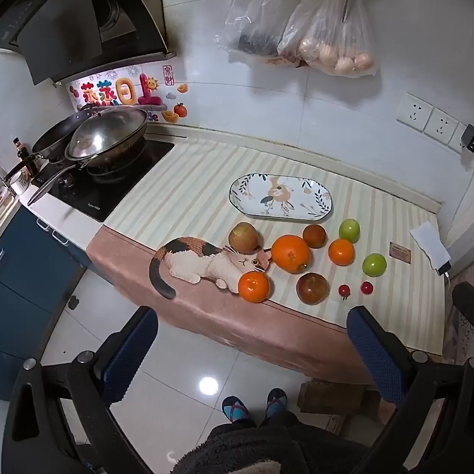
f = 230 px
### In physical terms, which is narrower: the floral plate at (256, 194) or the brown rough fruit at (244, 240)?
the brown rough fruit

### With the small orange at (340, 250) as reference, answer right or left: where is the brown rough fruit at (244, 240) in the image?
left

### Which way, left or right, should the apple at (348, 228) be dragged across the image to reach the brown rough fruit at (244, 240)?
left

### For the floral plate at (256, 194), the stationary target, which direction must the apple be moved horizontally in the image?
left

